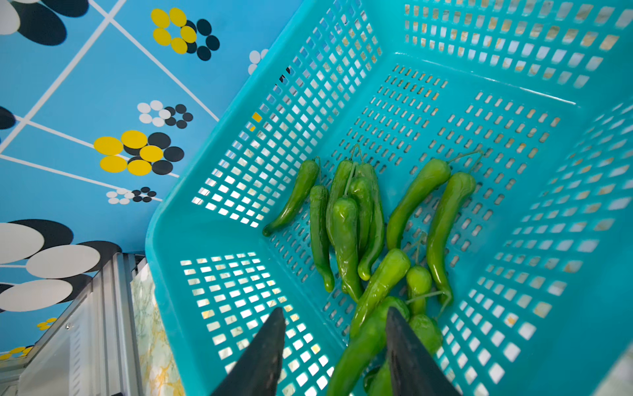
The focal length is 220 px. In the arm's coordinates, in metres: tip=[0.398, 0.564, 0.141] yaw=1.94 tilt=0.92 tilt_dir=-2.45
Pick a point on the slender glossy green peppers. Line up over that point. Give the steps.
Slender glossy green peppers: at (345, 240)
Where the gripper would land: (374, 308)
Gap right in the picture ≈ -0.020 m
Gap up in the picture ≈ 0.051 m
Picture right, in the arm's axes = (cos(yaw), sin(yaw)) = (cos(1.94), sin(1.94)) = (-0.361, 0.933)
Picture up, in the arm's axes = (-sin(yaw), cos(yaw)) = (-0.933, -0.361)
Move = gap right × picture right + gap up × picture up = -0.020 × (-0.361, 0.933) + 0.051 × (-0.933, -0.361) = (-0.040, -0.037) m
Target = tip + move = (0.398, 0.564) + (-0.040, -0.037) = (0.358, 0.527) m
Length of the move = √((-0.040)² + (-0.037)²) = 0.054 m
Lined up before the move (within 0.02 m)? 0.054 ≥ 0.02, so no
